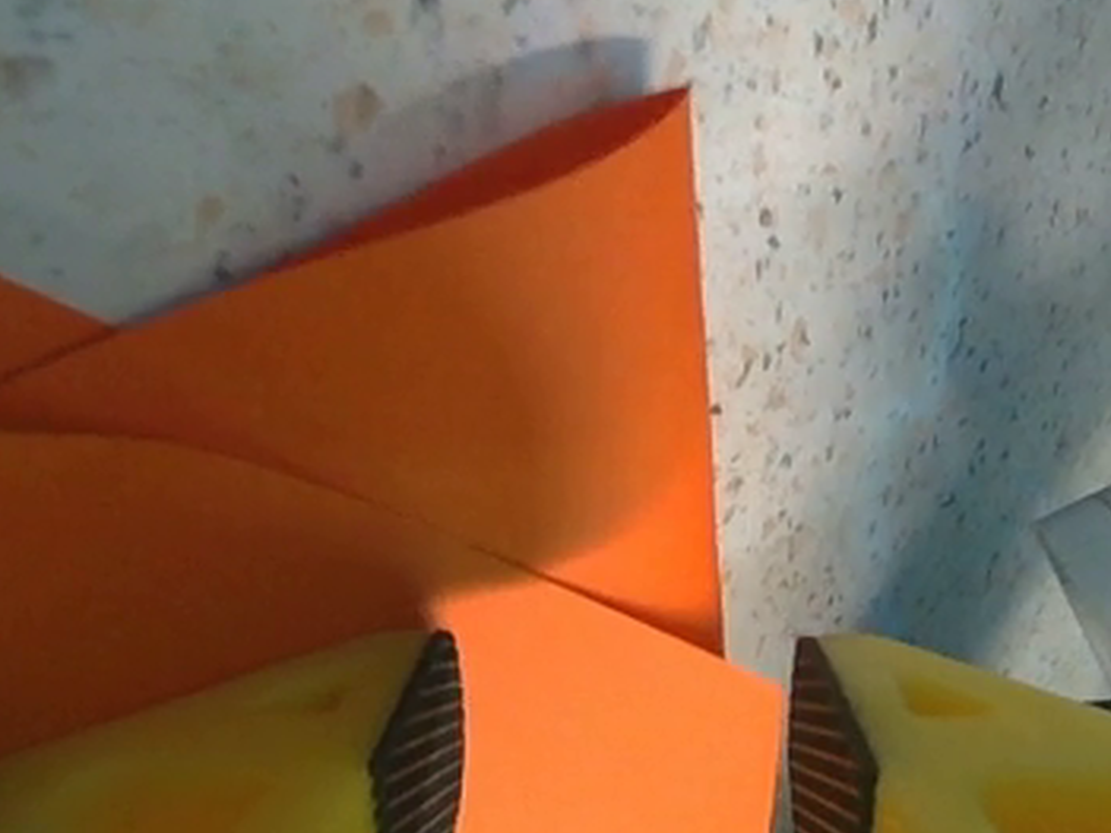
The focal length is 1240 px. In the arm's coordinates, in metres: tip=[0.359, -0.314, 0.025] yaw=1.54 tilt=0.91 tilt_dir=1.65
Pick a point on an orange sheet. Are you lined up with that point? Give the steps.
Orange sheet: at (4, 590)
Spot straight below the gripper: (489, 617)
Error right in the image ≈ -0.036 m
Error up in the image ≈ 0.024 m
Image right, in the arm's axes = (cos(yaw), sin(yaw)) = (cos(1.54), sin(1.54)) = (0.031, 1.000)
Image up, in the arm's axes = (-sin(yaw), cos(yaw)) = (-1.000, 0.031)
Move = error right * image right + error up * image up = -0.036 * (0.031, 1.000) + 0.024 * (-1.000, 0.031) = (-0.025, -0.035) m
Goal = tip + move = (0.359, -0.314) + (-0.025, -0.035) = (0.334, -0.349) m
Length of the move = sqrt((-0.025)^2 + (-0.035)^2) = 0.043 m
Lined up (within 0.02 m)? 0.043 >= 0.02, so no
